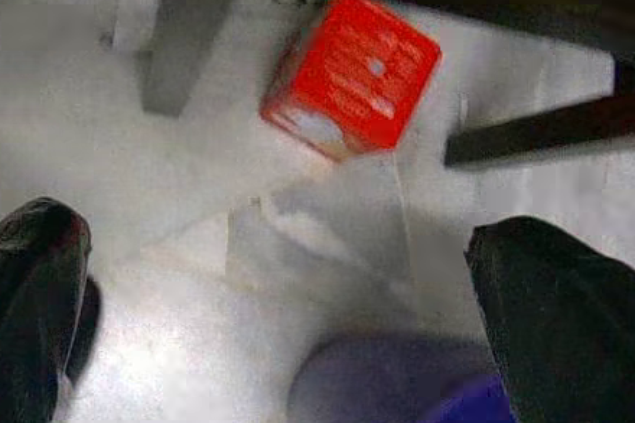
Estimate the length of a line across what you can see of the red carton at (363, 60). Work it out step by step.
True size ≈ 15.3 cm
Opposite edges: (313, 146), (391, 13)
Size in the image = √((391 - 313)² + (146 - 13)²) = 154 px
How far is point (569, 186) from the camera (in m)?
0.702
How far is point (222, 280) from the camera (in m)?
0.628
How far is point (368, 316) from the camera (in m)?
0.656
